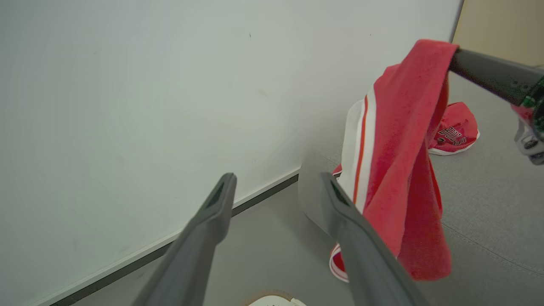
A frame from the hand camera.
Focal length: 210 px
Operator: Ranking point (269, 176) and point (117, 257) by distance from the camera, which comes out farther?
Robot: point (269, 176)
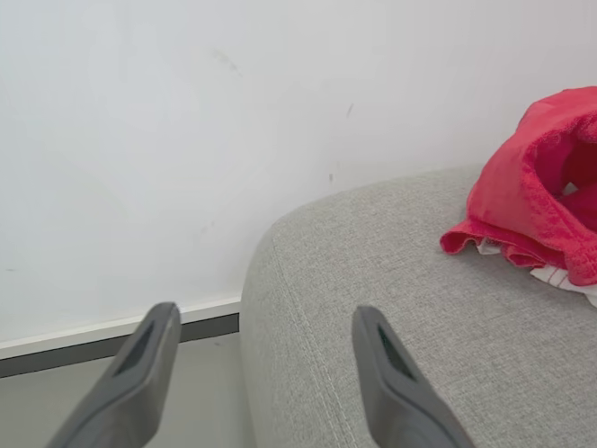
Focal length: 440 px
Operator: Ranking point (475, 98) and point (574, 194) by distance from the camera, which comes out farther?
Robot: point (475, 98)
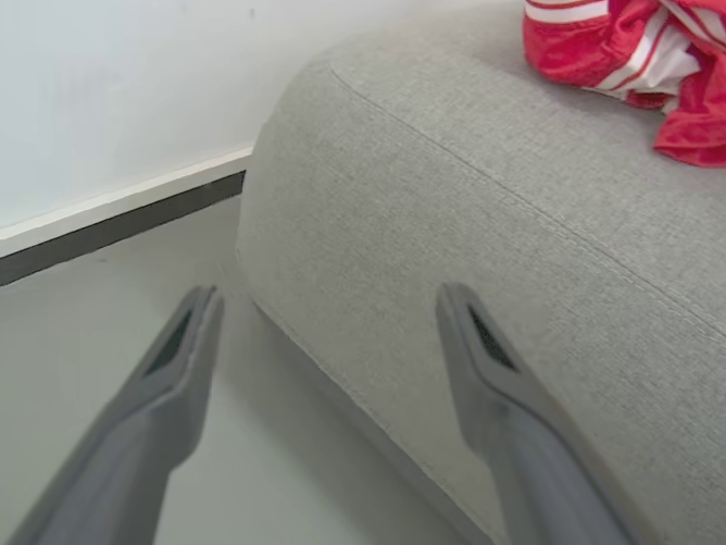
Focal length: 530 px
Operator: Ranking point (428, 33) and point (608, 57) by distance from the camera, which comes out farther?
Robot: point (428, 33)
